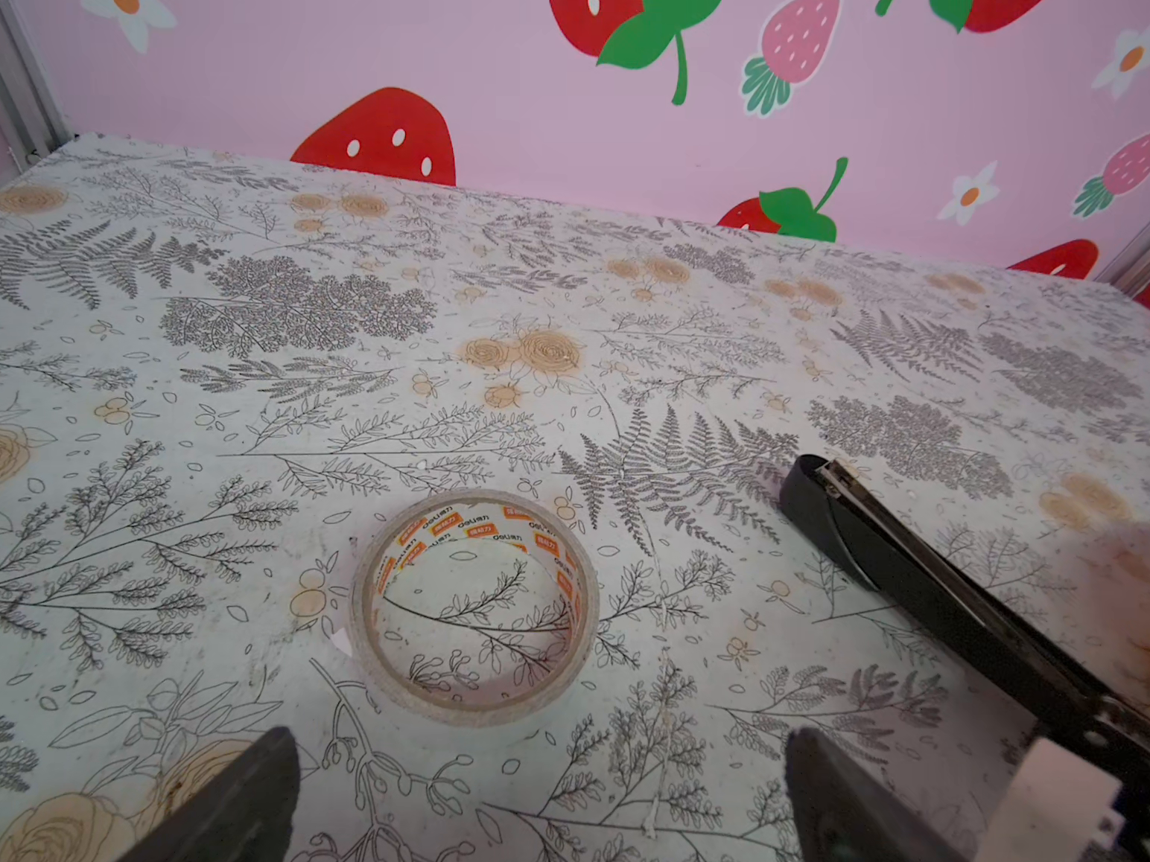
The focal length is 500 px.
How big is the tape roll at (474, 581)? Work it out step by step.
True size ≈ 8.7 cm
Edge pixels: (365, 555), (583, 664)
Size in pixels = √((583 − 365)² + (664 − 555)²) = 244 px
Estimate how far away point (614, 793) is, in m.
0.171
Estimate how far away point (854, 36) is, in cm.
46.0
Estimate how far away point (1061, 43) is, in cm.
47.9
